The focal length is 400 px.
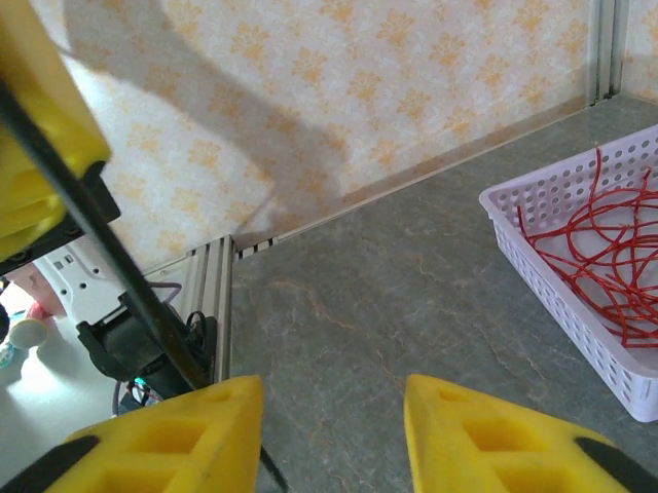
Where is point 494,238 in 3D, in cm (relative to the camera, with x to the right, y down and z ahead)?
(20.3, -0.6, 50.5)

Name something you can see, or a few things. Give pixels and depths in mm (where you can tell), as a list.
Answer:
- black cable (113, 257)
- lilac basket (555, 277): 331 mm

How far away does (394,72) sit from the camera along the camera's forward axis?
25.37 inches

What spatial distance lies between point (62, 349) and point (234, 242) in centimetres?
33.7

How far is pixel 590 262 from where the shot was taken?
41.7 cm

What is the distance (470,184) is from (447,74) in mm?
197

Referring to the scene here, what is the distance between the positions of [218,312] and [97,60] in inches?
15.65

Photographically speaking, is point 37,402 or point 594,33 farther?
point 594,33

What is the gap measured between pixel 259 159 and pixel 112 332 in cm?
38.2

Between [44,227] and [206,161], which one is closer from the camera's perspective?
[44,227]

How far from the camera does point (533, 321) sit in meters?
0.399

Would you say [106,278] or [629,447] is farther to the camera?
[106,278]

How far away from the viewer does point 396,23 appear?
604 mm

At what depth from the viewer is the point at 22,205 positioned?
2.83 inches

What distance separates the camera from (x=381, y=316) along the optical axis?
47.5 centimetres

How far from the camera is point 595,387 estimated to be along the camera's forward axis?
1.095 ft

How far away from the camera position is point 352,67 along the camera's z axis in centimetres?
62.8

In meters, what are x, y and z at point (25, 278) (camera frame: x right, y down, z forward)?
(-0.475, 0.055, 0.613)
